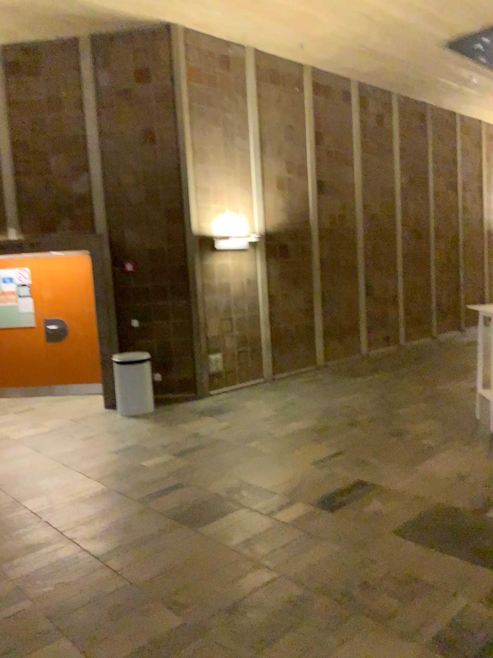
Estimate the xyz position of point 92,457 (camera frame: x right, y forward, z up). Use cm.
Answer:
(-136, 486, -121)

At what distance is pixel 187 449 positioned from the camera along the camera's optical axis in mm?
4988

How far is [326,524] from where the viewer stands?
3447mm

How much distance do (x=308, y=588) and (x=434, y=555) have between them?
76 cm

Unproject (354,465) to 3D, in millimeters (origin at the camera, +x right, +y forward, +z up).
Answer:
(884, 4426, -1163)

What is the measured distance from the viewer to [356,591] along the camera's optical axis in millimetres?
2734

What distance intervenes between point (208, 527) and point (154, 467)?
1.19 m

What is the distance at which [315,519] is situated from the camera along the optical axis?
3.53m

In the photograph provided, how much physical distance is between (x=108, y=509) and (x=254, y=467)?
1235 mm

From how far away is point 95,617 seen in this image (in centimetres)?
268

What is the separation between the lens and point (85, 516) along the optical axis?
12.3 feet

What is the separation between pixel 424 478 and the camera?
4.04 metres

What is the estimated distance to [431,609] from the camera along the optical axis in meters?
2.56

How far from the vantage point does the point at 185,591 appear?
112 inches

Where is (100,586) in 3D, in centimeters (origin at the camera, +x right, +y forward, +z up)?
(-78, 293, -142)
